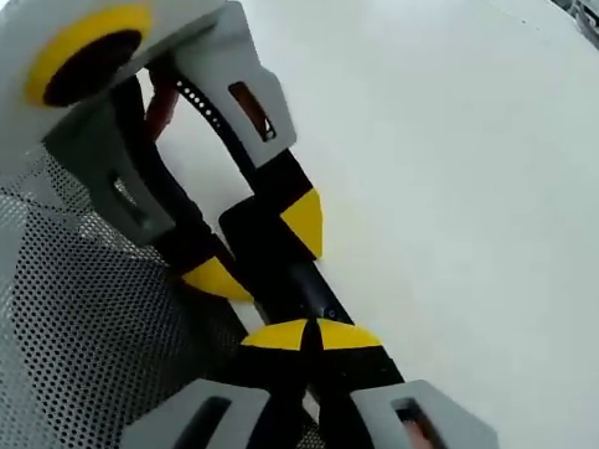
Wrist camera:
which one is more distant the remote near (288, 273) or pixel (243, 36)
remote near (288, 273)

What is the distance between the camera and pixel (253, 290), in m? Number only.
0.15

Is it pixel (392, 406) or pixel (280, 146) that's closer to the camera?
pixel (392, 406)

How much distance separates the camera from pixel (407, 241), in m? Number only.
0.15

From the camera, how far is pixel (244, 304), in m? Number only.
0.15

